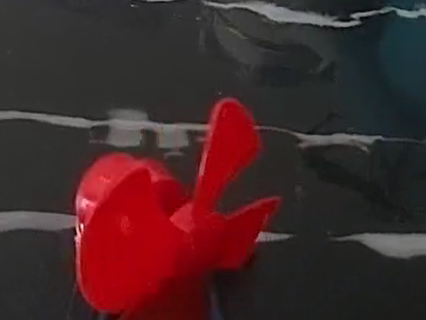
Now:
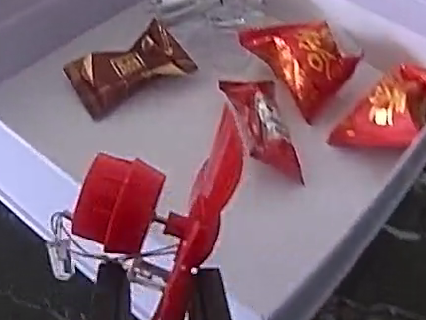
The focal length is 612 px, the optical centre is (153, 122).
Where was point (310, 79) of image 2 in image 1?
out of view
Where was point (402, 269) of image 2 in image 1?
out of view
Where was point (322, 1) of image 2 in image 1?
out of view
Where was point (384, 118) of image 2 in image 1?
out of view
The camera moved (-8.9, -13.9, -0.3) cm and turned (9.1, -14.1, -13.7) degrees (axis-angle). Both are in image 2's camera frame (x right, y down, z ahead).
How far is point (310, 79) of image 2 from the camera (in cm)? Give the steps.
Match in image 1: out of view, so can't triangulate
Depth by eye ~ 32.7 cm
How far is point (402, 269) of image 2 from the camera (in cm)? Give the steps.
Match in image 1: out of view, so can't triangulate
Depth by eye ~ 26.4 cm
